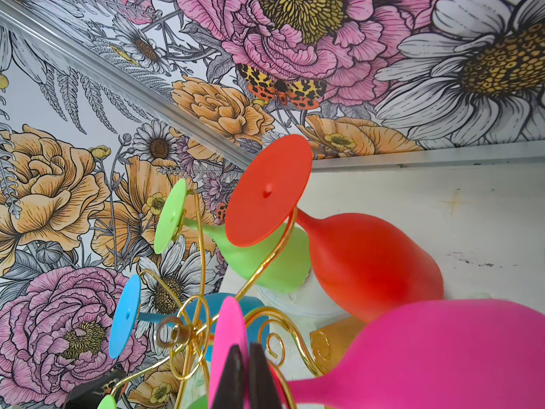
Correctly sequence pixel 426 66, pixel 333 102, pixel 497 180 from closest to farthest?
pixel 426 66 < pixel 497 180 < pixel 333 102

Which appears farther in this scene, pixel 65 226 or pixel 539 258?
pixel 65 226

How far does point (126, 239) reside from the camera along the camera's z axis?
0.637m

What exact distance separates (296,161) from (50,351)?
2.513 feet

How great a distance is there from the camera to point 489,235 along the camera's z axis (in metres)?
0.354

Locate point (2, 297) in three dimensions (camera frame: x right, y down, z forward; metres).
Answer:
(-0.595, 0.189, 0.489)

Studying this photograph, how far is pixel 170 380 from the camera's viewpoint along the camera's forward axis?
733mm

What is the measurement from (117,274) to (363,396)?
69.2cm

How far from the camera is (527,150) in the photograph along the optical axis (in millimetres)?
374

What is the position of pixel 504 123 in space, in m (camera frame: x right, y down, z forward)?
(0.295, -0.097, 0.365)

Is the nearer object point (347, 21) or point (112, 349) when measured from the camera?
point (112, 349)

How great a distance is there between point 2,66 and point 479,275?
35.16 inches

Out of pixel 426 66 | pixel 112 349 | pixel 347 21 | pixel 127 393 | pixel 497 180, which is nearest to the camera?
pixel 112 349

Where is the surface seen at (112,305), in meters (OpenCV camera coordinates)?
(-0.428, 0.251, 0.626)

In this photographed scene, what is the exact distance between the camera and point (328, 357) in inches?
16.39

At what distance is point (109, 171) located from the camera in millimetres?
602

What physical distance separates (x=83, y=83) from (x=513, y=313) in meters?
0.770

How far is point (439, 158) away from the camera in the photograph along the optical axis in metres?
0.446

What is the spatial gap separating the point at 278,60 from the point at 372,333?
14.63 inches

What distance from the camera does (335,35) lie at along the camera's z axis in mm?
321

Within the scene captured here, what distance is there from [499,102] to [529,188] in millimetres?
105

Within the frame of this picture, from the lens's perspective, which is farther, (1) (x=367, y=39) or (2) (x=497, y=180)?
(2) (x=497, y=180)

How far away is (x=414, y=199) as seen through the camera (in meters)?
0.438
